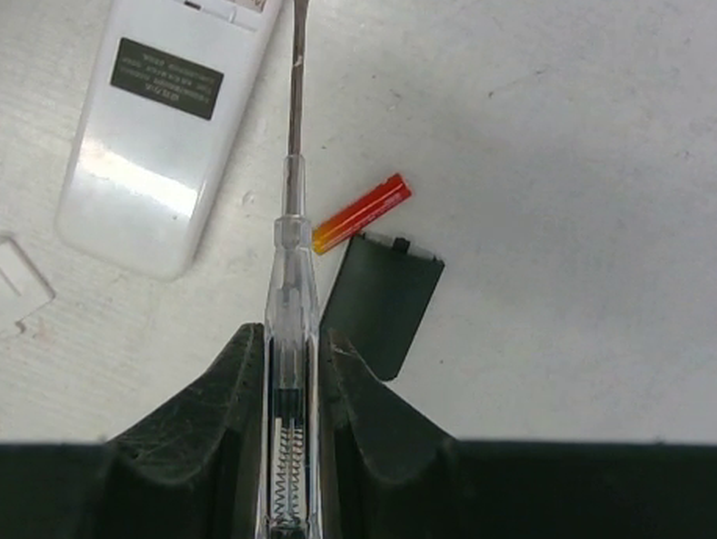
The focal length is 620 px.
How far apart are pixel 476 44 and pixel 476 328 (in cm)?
11.0

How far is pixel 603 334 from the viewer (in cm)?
26.0

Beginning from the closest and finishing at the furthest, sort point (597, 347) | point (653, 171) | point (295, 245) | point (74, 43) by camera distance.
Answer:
point (295, 245), point (74, 43), point (653, 171), point (597, 347)

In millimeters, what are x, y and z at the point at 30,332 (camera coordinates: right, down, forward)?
(-142, 27, 254)

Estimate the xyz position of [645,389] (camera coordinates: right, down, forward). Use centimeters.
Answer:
(12.0, 5.0, 26.9)

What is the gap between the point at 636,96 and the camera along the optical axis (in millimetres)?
229

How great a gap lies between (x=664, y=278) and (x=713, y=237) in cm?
2.3

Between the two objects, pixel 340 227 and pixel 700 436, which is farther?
pixel 700 436

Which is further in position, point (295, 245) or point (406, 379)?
point (406, 379)

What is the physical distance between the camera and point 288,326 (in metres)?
0.13

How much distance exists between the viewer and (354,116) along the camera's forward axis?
228 millimetres

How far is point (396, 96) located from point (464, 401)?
0.429 feet

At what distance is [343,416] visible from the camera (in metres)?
0.09

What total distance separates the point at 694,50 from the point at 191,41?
0.17m

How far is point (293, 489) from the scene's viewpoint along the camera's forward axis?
12.0cm

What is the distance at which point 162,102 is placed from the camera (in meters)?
0.21

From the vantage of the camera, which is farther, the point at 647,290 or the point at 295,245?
the point at 647,290

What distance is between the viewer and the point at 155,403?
0.875 feet

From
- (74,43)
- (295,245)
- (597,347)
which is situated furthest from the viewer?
(597,347)

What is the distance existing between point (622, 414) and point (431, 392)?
0.268 feet

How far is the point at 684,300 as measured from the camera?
0.26 metres

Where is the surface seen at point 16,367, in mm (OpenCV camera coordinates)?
(-151, 43, 259)

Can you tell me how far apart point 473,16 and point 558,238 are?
0.09m
